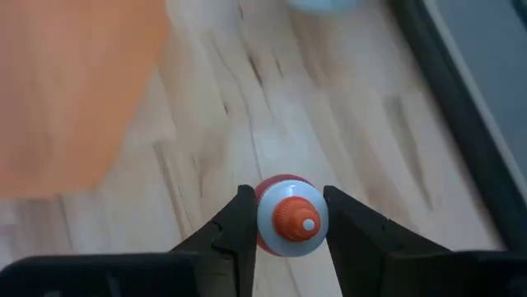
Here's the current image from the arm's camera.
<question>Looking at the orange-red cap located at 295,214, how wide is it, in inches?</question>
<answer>0.6 inches</answer>
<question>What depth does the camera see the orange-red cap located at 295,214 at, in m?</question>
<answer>0.085 meters</answer>
